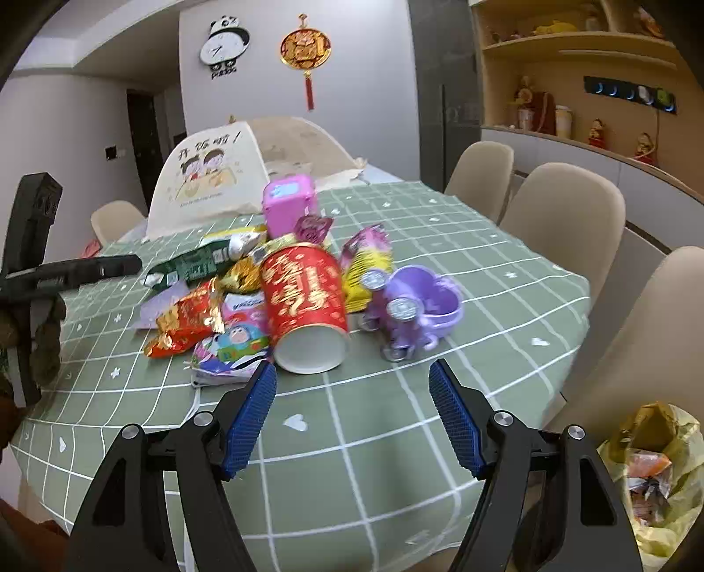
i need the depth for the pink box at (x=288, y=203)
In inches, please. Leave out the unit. 13.1
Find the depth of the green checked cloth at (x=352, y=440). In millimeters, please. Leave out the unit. 144
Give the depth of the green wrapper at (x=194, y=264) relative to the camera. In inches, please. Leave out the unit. 11.0
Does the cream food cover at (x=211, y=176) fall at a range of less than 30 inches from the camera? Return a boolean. True
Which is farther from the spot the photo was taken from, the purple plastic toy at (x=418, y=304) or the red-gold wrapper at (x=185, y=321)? red-gold wrapper
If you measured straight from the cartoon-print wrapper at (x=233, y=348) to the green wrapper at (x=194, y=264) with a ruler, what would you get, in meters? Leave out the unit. 0.152
